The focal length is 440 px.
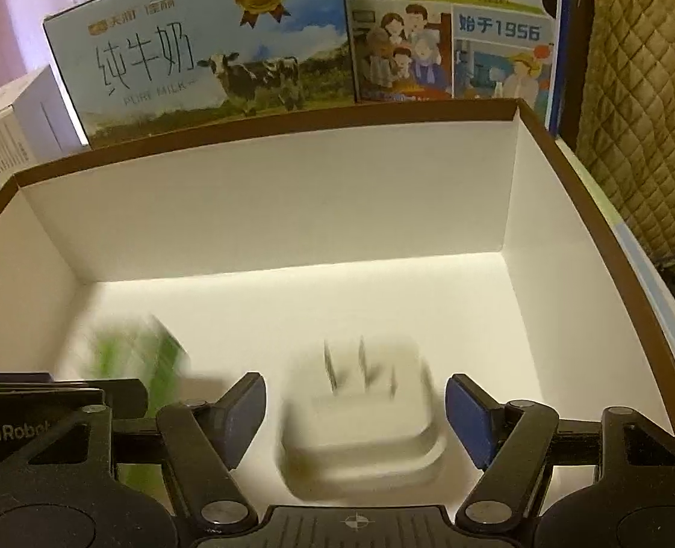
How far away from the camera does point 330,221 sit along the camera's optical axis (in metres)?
0.286

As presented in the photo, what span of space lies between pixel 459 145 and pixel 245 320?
0.174 meters

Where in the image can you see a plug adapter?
(362,424)

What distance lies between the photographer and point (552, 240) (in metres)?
0.202

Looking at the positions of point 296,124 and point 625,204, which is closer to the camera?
point 296,124

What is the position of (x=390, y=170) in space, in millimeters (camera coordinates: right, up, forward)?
(31, 60, 258)

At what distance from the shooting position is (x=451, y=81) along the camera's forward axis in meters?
0.410

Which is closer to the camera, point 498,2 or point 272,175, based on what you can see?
point 272,175

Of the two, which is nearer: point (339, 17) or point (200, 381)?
point (200, 381)

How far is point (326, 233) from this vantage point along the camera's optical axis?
29.3cm

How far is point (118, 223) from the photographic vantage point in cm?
28.9

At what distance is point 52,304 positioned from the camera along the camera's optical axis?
0.297m

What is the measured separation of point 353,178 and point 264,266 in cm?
9.7

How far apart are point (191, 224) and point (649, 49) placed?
0.547 m

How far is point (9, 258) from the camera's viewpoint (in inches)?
9.99

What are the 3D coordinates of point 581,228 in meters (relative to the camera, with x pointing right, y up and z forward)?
(0.100, 0.019, 0.166)

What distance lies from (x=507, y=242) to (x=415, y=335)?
0.090 metres

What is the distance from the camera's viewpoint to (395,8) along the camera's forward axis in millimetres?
380
